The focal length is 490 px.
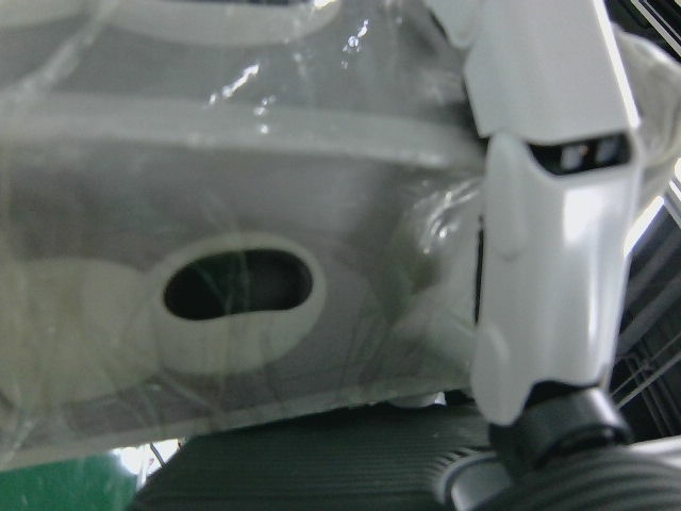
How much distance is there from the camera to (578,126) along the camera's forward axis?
0.086 meters

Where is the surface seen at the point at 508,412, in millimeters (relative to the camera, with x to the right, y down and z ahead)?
(33, 30, 98)

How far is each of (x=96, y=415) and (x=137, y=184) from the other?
0.079 meters

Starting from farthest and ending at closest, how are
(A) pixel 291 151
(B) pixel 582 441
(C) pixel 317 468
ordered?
(C) pixel 317 468 → (A) pixel 291 151 → (B) pixel 582 441

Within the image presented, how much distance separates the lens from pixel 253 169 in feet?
0.365

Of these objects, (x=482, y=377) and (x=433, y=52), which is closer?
(x=482, y=377)

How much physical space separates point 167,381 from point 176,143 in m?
0.076

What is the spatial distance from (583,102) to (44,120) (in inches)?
4.14

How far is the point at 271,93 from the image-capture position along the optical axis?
119mm

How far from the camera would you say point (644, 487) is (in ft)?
0.272

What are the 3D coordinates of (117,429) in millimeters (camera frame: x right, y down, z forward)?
(-69, 52, 151)

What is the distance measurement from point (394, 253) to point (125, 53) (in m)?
0.084

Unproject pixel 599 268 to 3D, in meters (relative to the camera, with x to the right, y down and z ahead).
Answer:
(0.047, 0.002, 0.090)

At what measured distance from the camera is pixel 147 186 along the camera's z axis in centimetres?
11.1

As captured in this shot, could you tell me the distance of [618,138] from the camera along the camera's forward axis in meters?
0.089

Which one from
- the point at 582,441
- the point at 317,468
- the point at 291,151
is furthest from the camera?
the point at 317,468

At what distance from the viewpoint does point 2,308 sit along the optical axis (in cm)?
13.9

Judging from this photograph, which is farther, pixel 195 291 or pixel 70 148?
pixel 195 291

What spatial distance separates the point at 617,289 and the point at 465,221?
0.042 meters

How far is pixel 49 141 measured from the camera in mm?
102

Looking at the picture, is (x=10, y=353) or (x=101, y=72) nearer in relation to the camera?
(x=101, y=72)

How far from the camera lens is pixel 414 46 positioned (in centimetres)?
13.0

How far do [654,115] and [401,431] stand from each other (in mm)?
127
